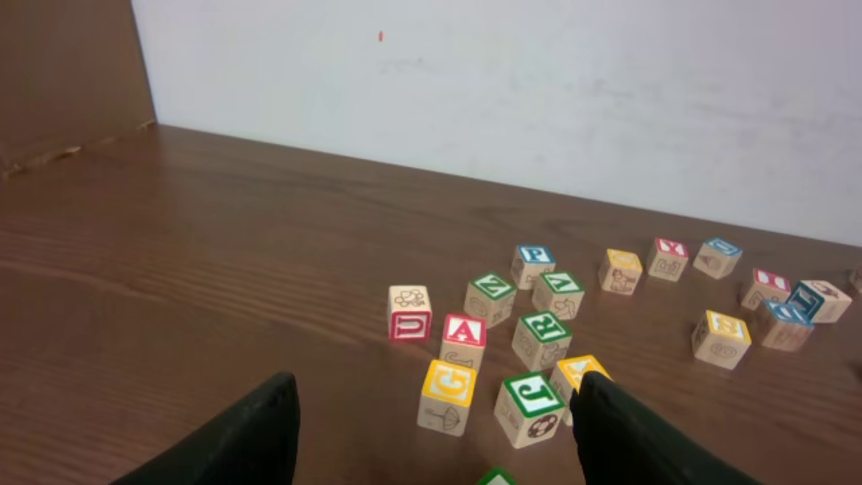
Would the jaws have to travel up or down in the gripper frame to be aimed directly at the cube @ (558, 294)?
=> down
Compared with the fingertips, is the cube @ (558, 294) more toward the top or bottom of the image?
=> top
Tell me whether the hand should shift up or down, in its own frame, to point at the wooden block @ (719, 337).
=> down
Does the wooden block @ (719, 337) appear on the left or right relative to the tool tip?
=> right
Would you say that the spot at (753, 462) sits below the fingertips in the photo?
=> yes
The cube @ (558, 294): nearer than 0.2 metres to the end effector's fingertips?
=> no
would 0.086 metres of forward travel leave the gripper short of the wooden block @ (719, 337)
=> yes
